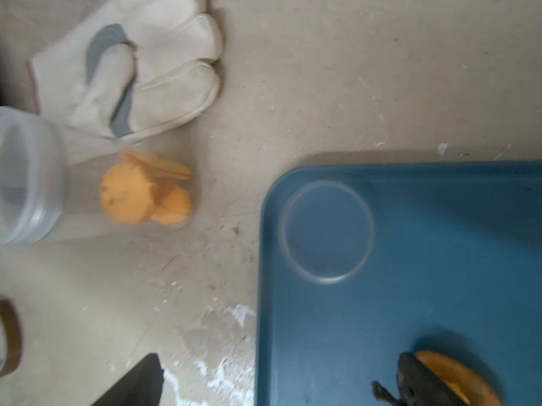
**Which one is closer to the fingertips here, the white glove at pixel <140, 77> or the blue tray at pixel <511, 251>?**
the blue tray

